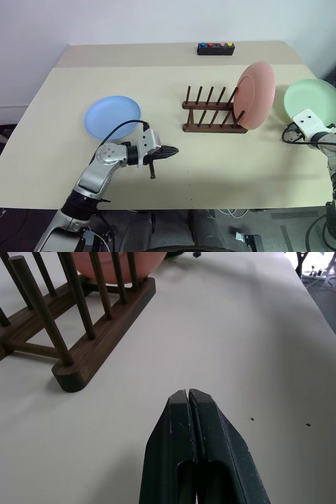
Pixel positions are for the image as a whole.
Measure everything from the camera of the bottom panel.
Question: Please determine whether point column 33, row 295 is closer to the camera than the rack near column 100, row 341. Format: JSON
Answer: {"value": true}

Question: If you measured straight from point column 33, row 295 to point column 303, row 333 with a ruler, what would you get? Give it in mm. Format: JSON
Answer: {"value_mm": 267}

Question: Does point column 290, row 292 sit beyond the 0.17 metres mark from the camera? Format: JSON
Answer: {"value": true}

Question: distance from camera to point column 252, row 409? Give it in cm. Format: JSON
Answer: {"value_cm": 16.0}

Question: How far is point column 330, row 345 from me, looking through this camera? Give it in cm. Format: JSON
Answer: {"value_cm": 21.9}

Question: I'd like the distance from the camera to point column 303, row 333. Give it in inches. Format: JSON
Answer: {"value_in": 9.3}

